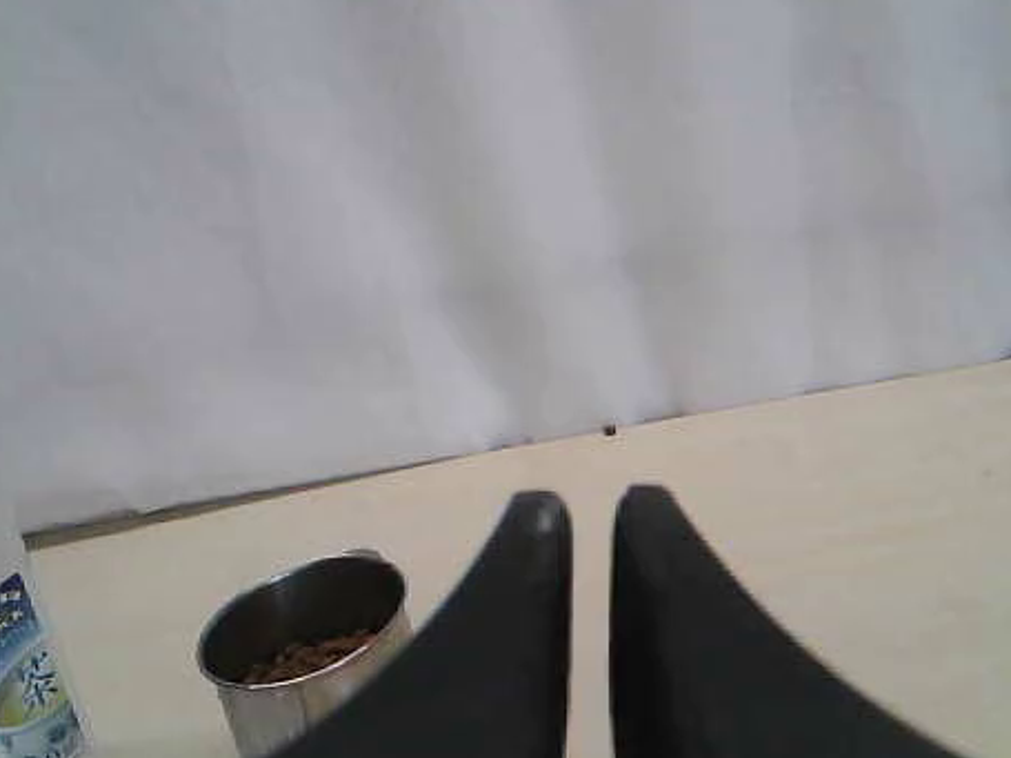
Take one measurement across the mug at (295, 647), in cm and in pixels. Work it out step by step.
Real span ≈ 8.4 cm
Endpoints: (217, 697), (404, 580)
Apparent span = √((404 − 217)² + (697 − 580)²) = 221 px
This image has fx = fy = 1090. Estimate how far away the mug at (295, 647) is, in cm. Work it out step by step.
Depth = focal length × real span ÷ apparent span = 1090 × 8.4 ÷ 221 = 41.4 cm
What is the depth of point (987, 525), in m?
0.536
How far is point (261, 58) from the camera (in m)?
0.630
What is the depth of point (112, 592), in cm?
65.0
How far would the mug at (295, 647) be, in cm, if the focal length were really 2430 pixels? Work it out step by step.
Depth = focal length × real span ÷ apparent span = 2430 × 8.4 ÷ 221 = 92.4 cm
